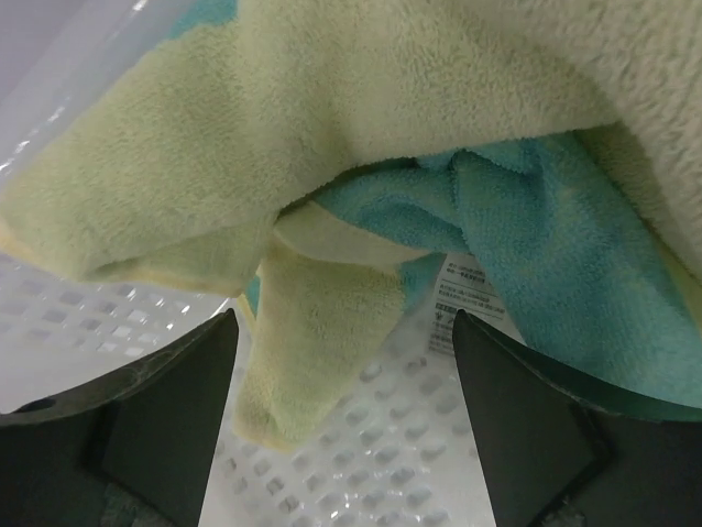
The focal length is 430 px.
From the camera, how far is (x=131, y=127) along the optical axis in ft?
0.336

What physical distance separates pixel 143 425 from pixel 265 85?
0.077 metres

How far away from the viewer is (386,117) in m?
0.095

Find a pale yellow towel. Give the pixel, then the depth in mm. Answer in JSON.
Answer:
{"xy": [362, 97], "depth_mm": 95}

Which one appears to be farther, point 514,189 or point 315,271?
point 315,271

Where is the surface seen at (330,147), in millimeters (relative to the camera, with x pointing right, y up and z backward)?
(-5, 29, -108)

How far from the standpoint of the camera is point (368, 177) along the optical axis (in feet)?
0.402

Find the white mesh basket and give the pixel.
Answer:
[439, 439]

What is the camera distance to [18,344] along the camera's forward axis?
15.1 cm

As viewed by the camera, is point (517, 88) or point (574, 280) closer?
point (517, 88)

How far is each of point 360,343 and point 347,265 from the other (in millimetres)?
32

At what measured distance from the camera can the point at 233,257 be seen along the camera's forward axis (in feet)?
0.443

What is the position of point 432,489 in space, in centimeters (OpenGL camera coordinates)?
(3.2, -8.8, -16.7)

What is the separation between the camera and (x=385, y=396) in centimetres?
17.7

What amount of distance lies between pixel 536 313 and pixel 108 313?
15.8 centimetres

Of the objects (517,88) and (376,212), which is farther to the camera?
(376,212)

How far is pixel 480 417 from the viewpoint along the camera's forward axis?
0.121 meters

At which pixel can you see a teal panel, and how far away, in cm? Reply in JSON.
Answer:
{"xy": [548, 242], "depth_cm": 10.6}

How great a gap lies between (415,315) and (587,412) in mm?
110

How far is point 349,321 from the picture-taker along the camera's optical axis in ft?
0.531
